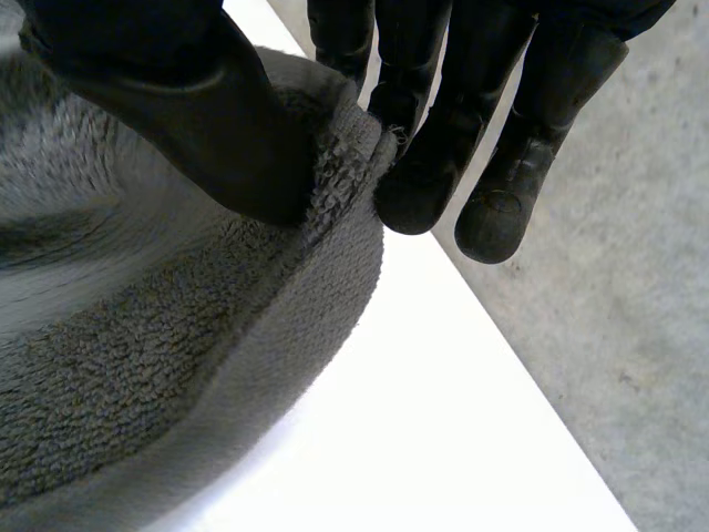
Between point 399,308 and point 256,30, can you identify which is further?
point 256,30

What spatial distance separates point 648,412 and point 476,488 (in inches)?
13.43

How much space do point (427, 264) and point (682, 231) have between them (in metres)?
0.319

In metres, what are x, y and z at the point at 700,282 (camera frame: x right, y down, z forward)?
(0.432, 0.024, 0.533)

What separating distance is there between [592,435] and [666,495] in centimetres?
10.7

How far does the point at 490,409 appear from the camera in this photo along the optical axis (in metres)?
0.489

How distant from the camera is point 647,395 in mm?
573

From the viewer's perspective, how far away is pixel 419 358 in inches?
17.86

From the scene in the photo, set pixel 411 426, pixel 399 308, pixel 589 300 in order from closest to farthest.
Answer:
pixel 411 426 < pixel 399 308 < pixel 589 300

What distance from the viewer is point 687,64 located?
0.521 metres

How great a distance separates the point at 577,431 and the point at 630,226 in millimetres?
300

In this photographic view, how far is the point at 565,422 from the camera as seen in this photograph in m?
0.635

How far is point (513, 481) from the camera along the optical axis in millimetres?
428

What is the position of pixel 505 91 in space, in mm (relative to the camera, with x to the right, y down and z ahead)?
(227, -250, 636)

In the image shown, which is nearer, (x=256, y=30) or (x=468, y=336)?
(x=468, y=336)

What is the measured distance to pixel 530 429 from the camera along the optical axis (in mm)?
529

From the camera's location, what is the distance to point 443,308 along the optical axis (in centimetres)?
56.7

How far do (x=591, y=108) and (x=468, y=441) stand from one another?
46.2 cm

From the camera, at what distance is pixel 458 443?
0.407m

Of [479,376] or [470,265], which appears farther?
[470,265]

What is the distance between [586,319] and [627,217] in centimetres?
14.8

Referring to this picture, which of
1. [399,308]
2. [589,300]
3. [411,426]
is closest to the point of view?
[411,426]

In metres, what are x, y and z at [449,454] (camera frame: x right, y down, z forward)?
(0.089, 0.173, 0.391)
